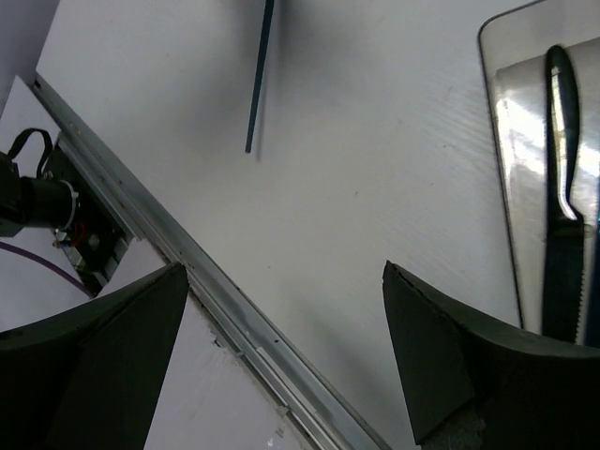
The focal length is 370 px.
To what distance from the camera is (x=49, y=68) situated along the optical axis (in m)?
0.561

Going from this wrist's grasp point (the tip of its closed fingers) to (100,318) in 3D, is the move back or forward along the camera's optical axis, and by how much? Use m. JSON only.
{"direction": "back", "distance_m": 0.061}

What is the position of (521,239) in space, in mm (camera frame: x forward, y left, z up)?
(228, -139, -6)

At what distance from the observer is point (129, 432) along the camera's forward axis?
0.100 metres

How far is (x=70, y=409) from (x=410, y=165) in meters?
0.246

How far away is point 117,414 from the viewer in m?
0.094

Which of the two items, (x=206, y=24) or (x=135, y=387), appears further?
(x=206, y=24)

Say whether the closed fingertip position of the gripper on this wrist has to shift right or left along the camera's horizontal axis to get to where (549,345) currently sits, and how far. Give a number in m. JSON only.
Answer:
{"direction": "right", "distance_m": 0.055}

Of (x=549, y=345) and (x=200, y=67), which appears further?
(x=200, y=67)

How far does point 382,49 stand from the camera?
0.282m

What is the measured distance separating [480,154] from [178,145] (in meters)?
0.298

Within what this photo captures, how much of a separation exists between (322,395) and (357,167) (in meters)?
0.185

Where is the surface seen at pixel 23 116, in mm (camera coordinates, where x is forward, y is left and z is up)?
(584, 445, 183)

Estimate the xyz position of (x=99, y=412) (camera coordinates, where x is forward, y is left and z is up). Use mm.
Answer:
(85, 47, -43)

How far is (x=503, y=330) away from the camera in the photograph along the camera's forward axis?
0.083 meters

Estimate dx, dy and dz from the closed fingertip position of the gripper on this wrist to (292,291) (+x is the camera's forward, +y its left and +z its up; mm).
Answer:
(165, 1, -35)

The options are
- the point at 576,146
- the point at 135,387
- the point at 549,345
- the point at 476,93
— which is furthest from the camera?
the point at 476,93

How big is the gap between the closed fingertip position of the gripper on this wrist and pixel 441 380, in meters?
0.074

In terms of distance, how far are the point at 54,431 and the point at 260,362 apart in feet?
0.891

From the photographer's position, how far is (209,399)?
350 millimetres

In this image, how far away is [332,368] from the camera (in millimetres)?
292

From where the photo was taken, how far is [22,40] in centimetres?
59.0

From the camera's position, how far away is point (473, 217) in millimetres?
244

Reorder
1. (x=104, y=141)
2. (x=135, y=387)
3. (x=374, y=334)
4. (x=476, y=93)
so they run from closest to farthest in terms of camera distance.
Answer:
(x=135, y=387)
(x=476, y=93)
(x=374, y=334)
(x=104, y=141)

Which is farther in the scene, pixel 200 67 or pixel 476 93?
pixel 200 67

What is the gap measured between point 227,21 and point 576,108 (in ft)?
1.035

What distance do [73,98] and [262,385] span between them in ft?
1.567
